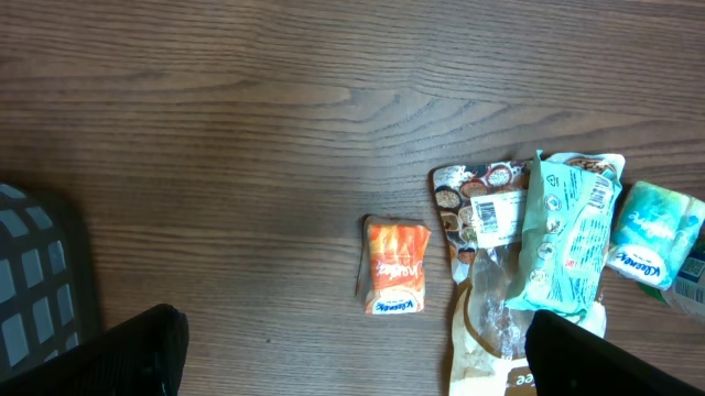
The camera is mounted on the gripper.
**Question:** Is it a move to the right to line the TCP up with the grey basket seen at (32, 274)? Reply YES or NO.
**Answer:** NO

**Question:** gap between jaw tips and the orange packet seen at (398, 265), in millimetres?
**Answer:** 183 mm

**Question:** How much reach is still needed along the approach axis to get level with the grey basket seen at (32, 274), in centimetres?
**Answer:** 9.9 cm

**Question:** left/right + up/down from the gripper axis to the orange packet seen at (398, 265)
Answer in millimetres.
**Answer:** 34 mm to the right, 94 mm down

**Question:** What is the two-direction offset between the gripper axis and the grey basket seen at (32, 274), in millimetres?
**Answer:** 192 mm to the left, 62 mm down

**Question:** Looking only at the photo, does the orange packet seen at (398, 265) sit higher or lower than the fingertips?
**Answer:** higher

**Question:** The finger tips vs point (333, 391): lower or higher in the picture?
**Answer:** higher

